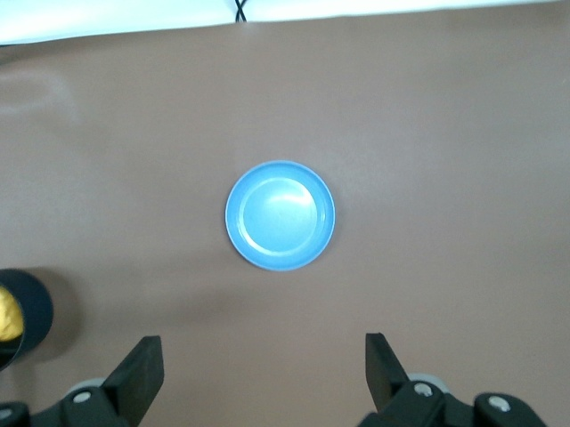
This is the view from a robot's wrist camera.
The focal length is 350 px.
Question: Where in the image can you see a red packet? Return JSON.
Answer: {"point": null}

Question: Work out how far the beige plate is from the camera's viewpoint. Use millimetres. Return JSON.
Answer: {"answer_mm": null}

Question: Where in the image can you see a pot? Return JSON.
Answer: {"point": [36, 314]}

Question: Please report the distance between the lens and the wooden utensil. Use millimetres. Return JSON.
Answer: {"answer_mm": null}

